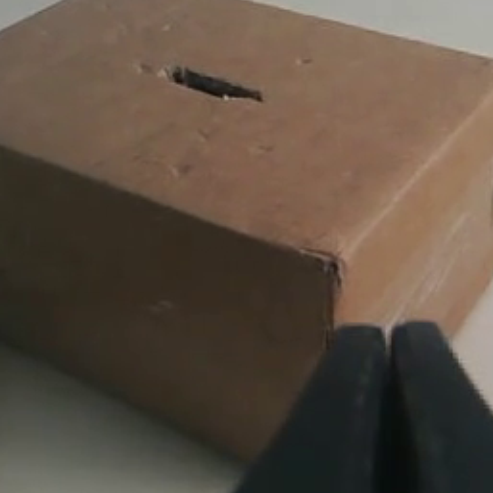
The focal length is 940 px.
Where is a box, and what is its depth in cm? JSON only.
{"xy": [165, 183], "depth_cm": 28.7}
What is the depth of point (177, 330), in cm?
30.4
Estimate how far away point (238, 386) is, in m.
0.30
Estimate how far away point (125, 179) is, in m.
0.29
